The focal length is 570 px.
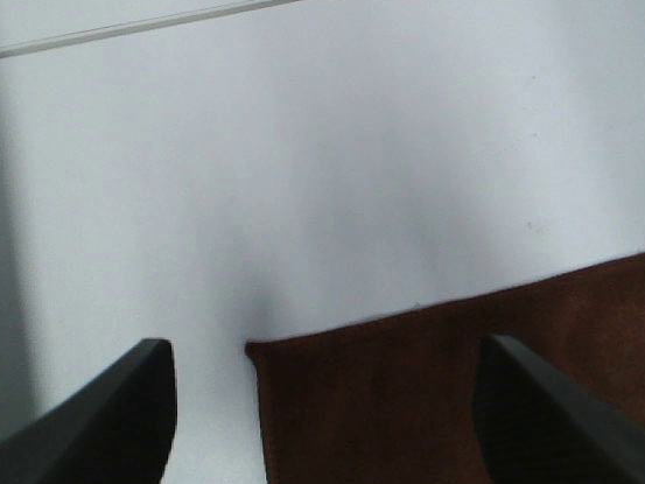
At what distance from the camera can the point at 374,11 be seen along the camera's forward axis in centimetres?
26.5

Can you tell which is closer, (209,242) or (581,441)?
(581,441)

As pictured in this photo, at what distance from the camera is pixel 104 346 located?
0.235 m

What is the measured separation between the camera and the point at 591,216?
0.250 metres

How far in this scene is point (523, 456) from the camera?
99 mm

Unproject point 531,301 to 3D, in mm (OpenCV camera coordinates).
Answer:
(87, 25, 241)

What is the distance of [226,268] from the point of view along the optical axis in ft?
0.793

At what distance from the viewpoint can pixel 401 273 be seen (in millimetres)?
244

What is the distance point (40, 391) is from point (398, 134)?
0.596 ft

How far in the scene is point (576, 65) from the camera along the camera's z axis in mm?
263

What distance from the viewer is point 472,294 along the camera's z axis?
24.3 centimetres

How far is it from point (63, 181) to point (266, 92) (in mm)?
95

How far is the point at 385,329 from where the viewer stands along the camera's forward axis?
237 mm

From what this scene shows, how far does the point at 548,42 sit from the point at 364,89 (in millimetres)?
89

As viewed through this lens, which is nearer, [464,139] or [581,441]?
[581,441]

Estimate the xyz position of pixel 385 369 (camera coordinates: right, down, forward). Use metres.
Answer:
(0.025, 0.051, 0.234)

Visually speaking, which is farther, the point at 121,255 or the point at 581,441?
the point at 121,255

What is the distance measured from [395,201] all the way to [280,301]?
2.59 inches

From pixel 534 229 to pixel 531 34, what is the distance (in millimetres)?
92

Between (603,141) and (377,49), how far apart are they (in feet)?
0.358

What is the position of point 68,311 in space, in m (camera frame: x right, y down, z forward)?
(-0.103, 0.028, 0.237)
